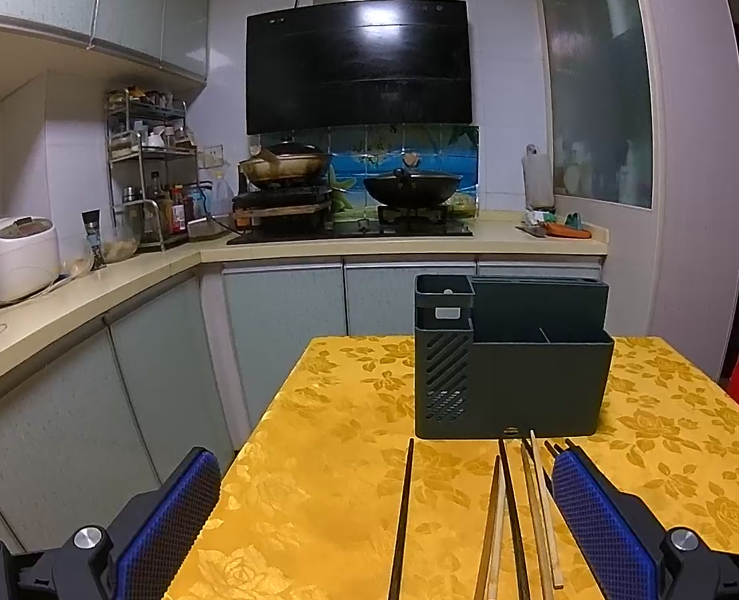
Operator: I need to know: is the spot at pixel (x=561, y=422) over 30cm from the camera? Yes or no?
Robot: Yes.
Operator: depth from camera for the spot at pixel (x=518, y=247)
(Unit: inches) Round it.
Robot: ~42in.
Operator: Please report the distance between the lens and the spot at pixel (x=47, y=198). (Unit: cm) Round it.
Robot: ~91cm.
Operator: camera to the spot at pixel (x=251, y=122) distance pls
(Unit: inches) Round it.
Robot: ~57in.
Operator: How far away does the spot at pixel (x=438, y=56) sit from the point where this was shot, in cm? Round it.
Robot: ~132cm.
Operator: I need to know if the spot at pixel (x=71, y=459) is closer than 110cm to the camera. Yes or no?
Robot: Yes.
